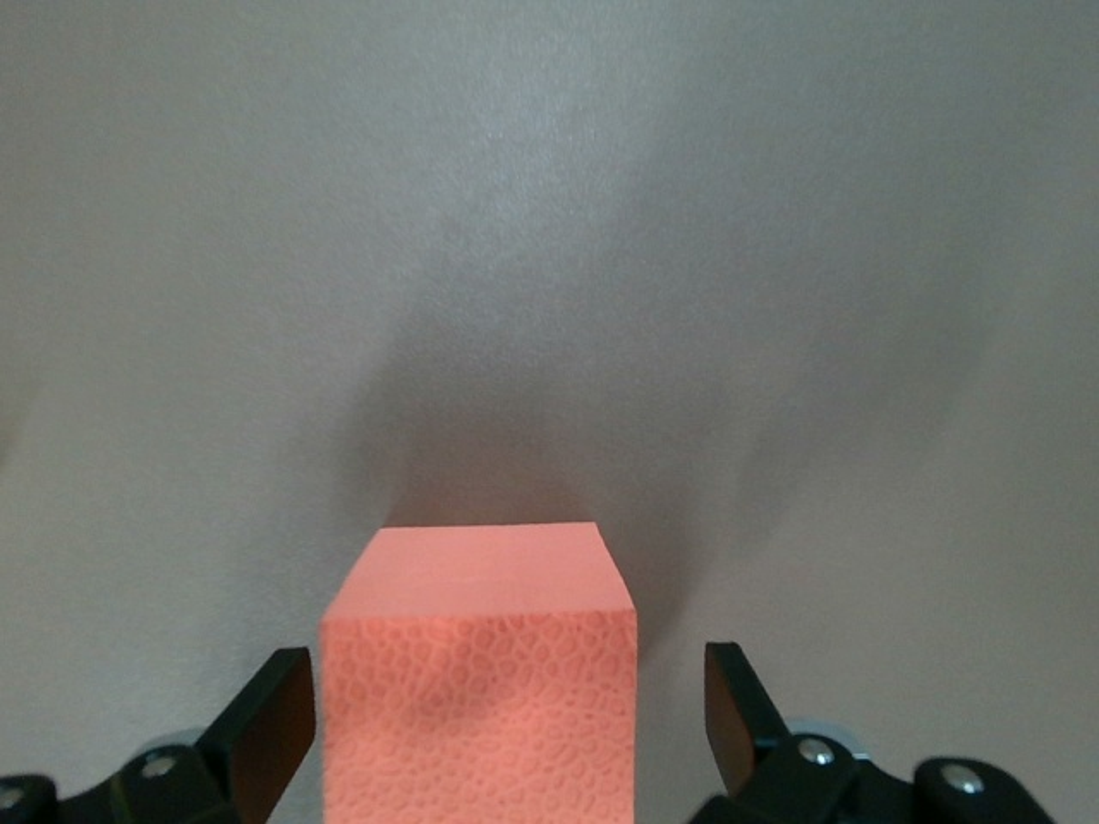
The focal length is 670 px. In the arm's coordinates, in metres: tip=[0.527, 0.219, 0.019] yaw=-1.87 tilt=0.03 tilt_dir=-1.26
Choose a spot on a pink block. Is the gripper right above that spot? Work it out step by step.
Pink block: at (478, 644)
Where the gripper would land: (509, 656)
Error right in the image ~ -0.005 m
Error up in the image ~ 0.022 m
Image right, in the arm's axes = (cos(yaw), sin(yaw)) = (cos(-1.87), sin(-1.87)) = (-0.295, -0.956)
Image up, in the arm's axes = (-sin(yaw), cos(yaw)) = (0.956, -0.295)
Move = error right * image right + error up * image up = -0.005 * (-0.295, -0.956) + 0.022 * (0.956, -0.295) = (0.023, -0.002) m
New position = tip + move = (0.527, 0.219) + (0.023, -0.002) = (0.550, 0.217) m
Length of the move = sqrt(0.023**2 + (-0.002)**2) = 0.023 m
Lined up (within 0.02 m)? 0.023 >= 0.02, so no
